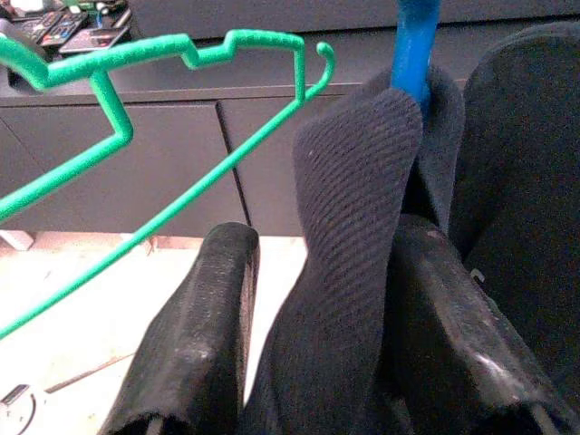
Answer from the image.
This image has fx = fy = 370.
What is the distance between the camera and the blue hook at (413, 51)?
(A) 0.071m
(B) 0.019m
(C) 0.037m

A

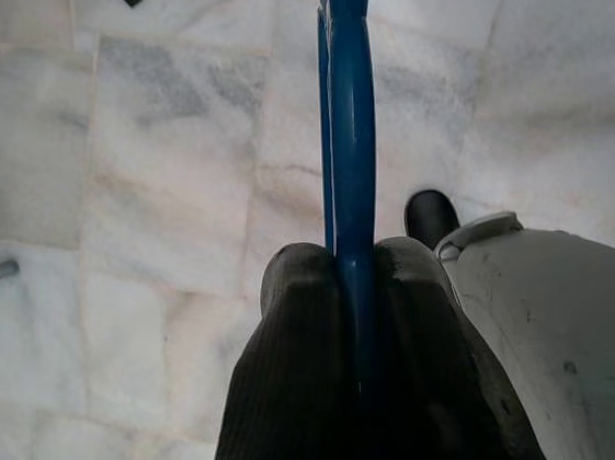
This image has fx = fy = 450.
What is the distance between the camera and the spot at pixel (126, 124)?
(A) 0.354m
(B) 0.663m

B

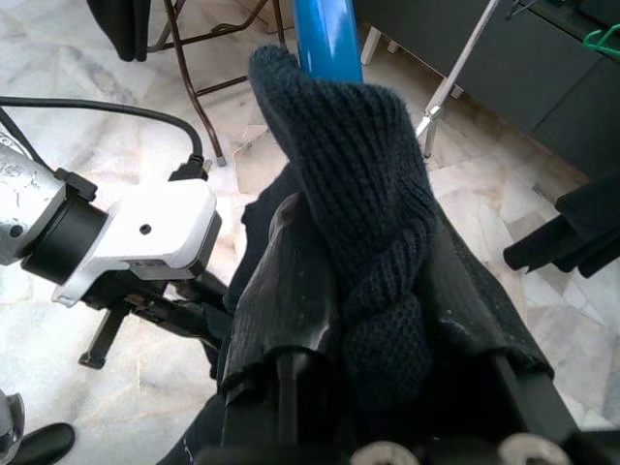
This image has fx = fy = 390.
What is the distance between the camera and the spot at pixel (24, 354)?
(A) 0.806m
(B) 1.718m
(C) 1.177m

A

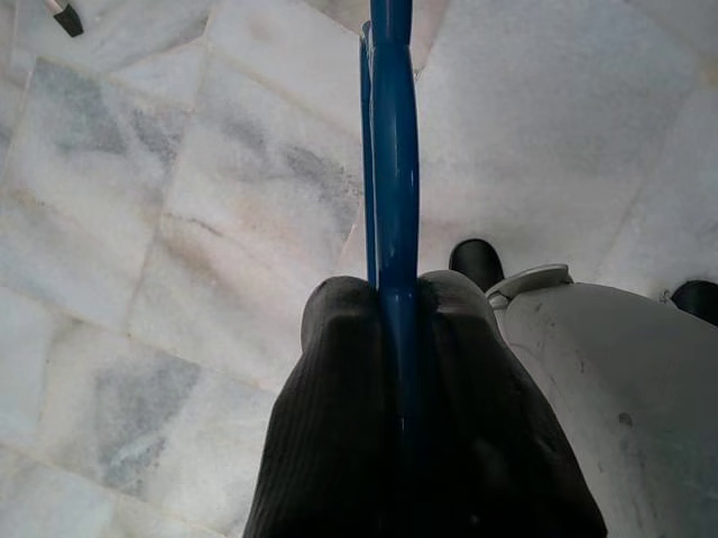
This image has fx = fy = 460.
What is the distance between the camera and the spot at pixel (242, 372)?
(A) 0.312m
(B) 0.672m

B

